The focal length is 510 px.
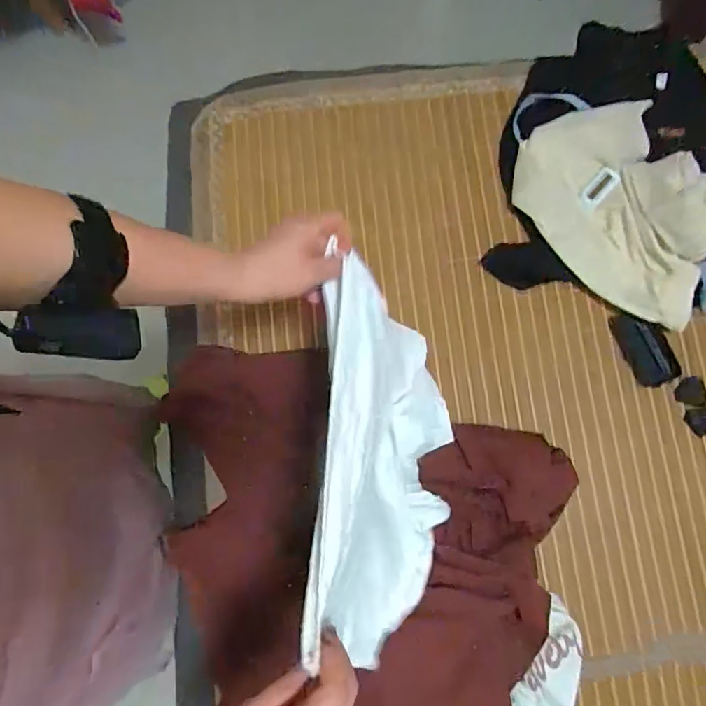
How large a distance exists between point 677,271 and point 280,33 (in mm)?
1552

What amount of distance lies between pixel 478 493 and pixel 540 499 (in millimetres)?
73

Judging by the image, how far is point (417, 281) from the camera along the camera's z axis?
30.14 inches

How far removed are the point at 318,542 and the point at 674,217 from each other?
60.9 centimetres

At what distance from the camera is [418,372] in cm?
62.0

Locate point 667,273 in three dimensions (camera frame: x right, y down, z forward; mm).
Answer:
(404, -101, 641)

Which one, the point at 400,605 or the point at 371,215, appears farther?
the point at 371,215

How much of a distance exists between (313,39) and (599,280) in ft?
4.842

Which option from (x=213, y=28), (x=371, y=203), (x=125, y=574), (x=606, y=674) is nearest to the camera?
(x=125, y=574)

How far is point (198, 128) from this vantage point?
2.668ft

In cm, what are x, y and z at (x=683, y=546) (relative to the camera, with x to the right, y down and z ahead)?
(41.0, 23.9, 60.4)

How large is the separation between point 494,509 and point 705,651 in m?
0.285

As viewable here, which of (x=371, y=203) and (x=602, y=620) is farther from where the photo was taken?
(x=371, y=203)

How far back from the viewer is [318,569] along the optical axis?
14.29 inches

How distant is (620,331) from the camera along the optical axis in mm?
674

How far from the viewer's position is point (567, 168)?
0.701m

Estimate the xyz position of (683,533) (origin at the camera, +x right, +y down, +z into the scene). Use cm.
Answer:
(41.3, 22.5, 60.9)

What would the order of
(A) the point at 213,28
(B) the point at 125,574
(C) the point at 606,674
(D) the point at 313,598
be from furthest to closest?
(A) the point at 213,28 > (C) the point at 606,674 > (B) the point at 125,574 > (D) the point at 313,598

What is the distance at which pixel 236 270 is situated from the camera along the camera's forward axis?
1.384ft

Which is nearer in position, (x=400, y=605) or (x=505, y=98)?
(x=400, y=605)

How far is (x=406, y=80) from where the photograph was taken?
0.804 meters

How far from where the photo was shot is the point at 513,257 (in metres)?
0.717

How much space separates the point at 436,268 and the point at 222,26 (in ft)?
4.633
